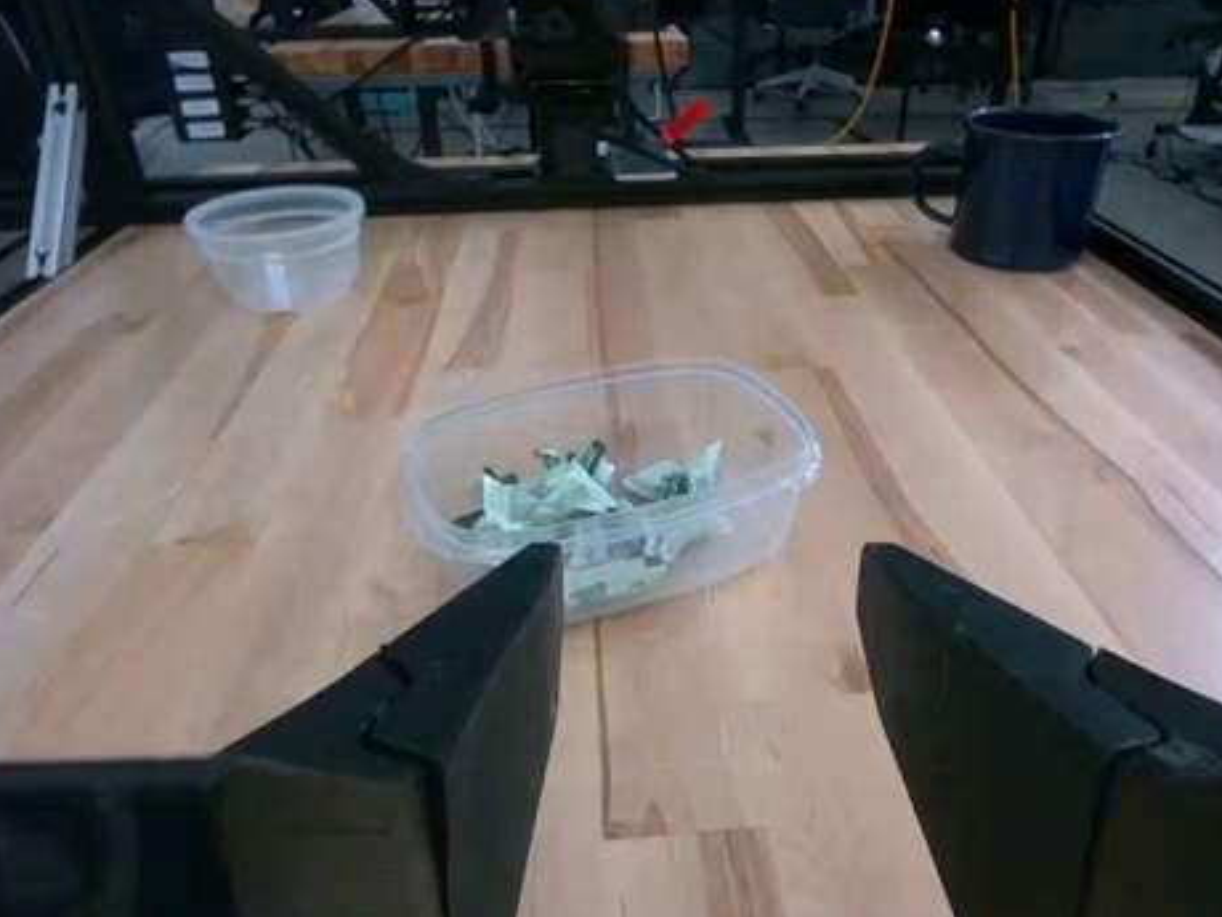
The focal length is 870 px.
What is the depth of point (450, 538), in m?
0.280
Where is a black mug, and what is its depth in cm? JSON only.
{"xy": [1034, 155], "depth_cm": 54.4}
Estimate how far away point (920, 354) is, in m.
0.473
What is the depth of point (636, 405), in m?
0.386
